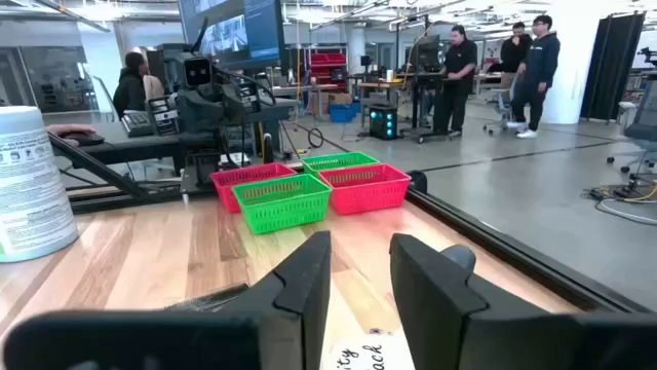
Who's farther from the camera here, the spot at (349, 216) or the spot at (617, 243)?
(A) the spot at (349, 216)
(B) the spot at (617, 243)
B
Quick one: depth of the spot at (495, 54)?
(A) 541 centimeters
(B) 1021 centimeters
A
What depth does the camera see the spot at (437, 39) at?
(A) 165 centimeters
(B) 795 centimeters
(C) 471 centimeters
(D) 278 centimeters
C
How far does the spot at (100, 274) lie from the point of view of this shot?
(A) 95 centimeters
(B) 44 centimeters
B
